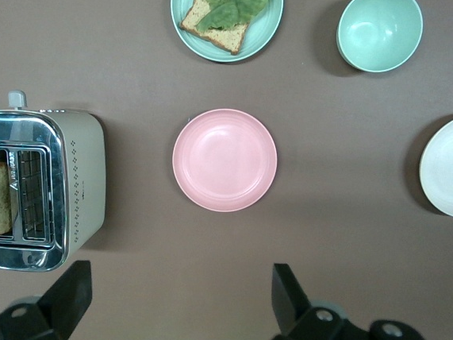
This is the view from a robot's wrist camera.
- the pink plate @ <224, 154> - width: 20 cm
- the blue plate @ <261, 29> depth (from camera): 56 cm
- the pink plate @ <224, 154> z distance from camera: 61 cm
